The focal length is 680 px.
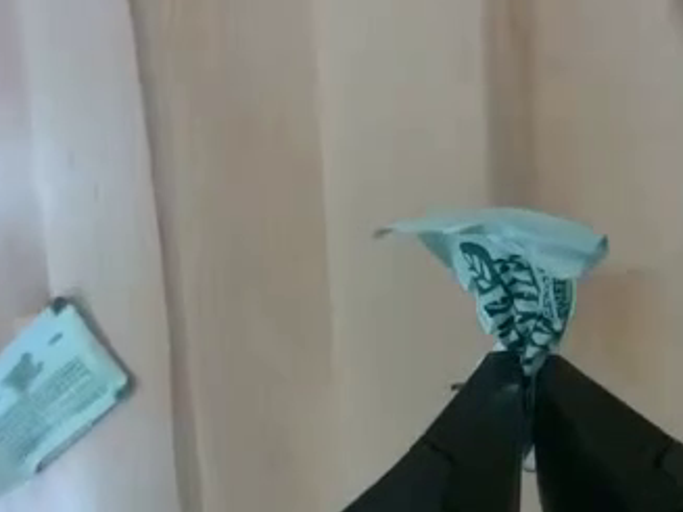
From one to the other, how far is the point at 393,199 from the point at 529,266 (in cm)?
7.8

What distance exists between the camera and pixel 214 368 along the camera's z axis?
7.73 inches

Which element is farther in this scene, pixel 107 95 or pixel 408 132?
pixel 107 95

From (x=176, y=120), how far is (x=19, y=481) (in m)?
0.123

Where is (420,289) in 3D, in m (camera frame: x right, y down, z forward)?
(0.021, 0.008, 0.171)

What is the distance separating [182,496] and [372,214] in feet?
0.330

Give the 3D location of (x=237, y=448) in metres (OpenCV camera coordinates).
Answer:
(-0.028, 0.054, 0.196)

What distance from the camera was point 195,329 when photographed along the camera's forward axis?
0.197 meters

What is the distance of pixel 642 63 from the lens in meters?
0.146

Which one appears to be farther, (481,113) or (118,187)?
(118,187)

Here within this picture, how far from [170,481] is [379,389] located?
7.1 centimetres

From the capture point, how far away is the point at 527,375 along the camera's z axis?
0.095 m

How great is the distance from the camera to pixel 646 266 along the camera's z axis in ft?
0.491

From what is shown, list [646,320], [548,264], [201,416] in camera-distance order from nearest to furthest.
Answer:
[548,264] → [646,320] → [201,416]

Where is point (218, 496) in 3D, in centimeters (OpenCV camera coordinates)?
(-3.4, 6.8, 20.0)

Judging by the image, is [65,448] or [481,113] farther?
[65,448]

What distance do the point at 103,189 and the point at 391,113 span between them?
8.7 centimetres

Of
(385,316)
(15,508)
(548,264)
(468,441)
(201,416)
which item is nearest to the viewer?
(468,441)

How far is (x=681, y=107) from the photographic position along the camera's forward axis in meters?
0.143

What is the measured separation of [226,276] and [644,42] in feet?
0.401

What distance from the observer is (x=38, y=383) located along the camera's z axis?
0.216 m

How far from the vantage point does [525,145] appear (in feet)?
0.518

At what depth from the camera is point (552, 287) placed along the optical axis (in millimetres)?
97
